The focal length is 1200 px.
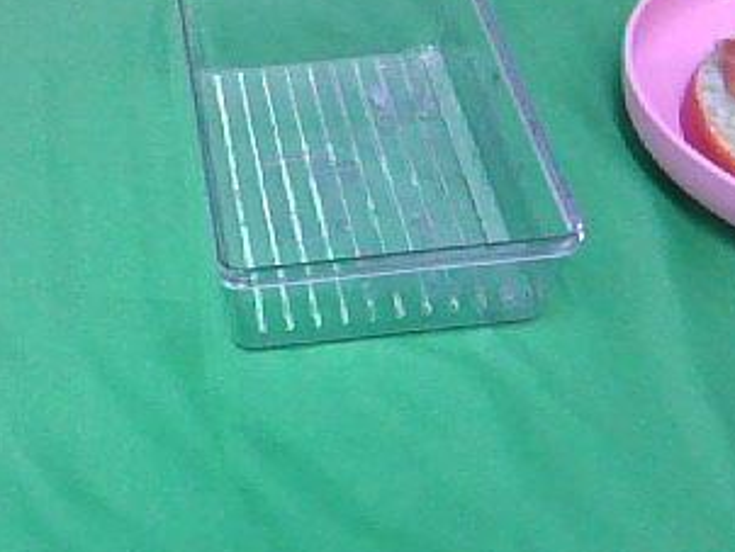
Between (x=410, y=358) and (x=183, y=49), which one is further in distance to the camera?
(x=183, y=49)

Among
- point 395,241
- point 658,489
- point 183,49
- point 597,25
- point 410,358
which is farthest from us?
point 597,25

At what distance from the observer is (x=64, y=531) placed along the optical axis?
15.71 inches

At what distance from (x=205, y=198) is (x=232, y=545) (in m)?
0.171

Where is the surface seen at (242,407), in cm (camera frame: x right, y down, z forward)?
(-4.6, 4.9, 44.0)

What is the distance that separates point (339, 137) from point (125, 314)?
137mm

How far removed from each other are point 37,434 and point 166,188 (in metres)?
0.137

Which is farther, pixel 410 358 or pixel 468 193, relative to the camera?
pixel 468 193

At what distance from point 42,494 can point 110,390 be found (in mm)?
51

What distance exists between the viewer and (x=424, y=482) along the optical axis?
16.70 inches

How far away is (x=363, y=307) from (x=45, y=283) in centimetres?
13.0

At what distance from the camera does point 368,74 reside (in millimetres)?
576

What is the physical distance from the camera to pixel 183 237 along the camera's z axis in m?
0.498

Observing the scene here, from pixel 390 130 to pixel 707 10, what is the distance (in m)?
0.164

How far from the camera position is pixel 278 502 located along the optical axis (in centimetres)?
41.4

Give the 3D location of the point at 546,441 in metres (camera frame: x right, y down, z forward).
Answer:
(0.064, 0.060, 0.440)

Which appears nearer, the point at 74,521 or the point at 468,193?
the point at 74,521

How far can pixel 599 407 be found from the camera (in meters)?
0.452

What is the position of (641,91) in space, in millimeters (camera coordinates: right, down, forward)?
(114, -77, 532)

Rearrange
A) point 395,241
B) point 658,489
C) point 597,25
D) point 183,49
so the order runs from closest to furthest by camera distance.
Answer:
point 658,489, point 395,241, point 183,49, point 597,25

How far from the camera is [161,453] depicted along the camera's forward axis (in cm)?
42.4

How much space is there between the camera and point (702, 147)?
531 mm

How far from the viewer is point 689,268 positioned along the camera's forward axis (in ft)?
1.651
